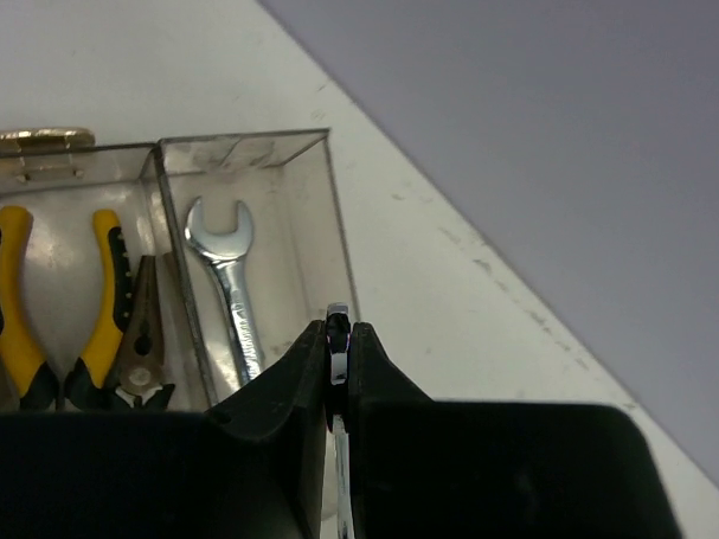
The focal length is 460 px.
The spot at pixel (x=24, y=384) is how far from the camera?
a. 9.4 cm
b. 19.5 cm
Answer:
b
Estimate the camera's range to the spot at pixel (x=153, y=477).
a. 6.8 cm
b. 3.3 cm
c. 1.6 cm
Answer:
b
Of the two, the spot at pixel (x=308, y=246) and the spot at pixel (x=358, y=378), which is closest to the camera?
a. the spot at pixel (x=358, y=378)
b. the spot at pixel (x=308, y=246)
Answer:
a
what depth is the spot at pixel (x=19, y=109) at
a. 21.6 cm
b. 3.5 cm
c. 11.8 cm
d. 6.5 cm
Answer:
a
